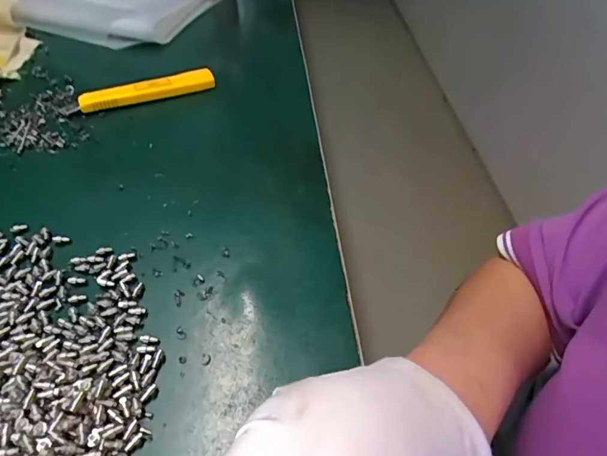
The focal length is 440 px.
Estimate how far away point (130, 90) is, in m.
0.368
